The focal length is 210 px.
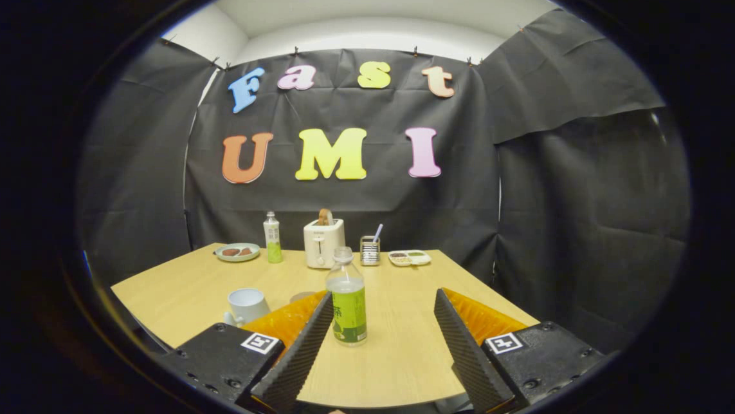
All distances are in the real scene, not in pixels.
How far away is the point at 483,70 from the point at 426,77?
0.401 m

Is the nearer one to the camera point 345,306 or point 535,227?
point 345,306

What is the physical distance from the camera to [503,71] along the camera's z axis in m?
0.706

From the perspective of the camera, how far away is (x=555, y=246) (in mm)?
560

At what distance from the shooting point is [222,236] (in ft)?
3.188

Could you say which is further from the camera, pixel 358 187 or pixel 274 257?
pixel 358 187

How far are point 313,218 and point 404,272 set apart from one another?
1.800ft

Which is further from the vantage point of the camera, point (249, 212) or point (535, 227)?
point (249, 212)

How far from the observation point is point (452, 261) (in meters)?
0.726

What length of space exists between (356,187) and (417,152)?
0.363m

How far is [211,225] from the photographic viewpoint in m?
0.966

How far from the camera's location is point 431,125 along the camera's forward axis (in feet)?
3.238

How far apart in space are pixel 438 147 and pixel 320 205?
68.4 centimetres

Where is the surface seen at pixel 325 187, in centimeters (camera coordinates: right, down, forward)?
(-21.1, -11.2, 100.9)

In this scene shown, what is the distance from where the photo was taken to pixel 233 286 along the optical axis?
46.5 centimetres

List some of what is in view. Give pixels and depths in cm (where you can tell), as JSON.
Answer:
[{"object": "divided dish", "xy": [408, 258], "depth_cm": 75.9}, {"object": "clear bottle", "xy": [348, 298]}, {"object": "plate", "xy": [237, 252], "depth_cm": 74.1}, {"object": "white toaster", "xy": [323, 243], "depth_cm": 68.1}, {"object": "small round coaster", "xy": [301, 295]}, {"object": "wooden table", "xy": [408, 351], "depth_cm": 25.9}]

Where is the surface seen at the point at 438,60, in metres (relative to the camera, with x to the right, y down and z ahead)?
(0.435, -1.122, 0.975)

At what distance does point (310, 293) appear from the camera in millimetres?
499
